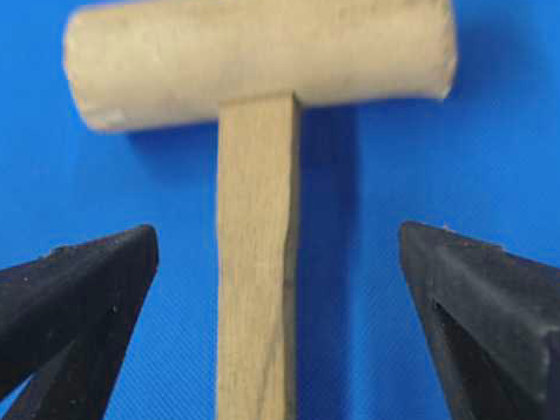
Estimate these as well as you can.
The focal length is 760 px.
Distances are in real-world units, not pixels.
**Question:** How much distance lies between the spot at <555, 24> and the spot at <410, 170>, point to point?
**Answer:** Straight line: 6.7 cm.

**Question:** Is the spot at <410, 170> more than 32 cm from where the picture was taken? Answer yes or no.
**Answer:** No.

**Question:** What's the distance between the spot at <375, 66> and the spot at <18, 232>?
**Answer:** About 12.6 cm.

**Question:** Estimate depth: the spot at <18, 232>.
**Answer:** Roughly 25.0 cm.

**Question:** Camera-to-spot at <436, 162> range?
**Answer:** Roughly 22.6 cm from the viewpoint.

**Question:** Determine whether the spot at <375, 66> is located at a distance greater than 10 cm from the camera. Answer yes or no.
**Answer:** Yes.

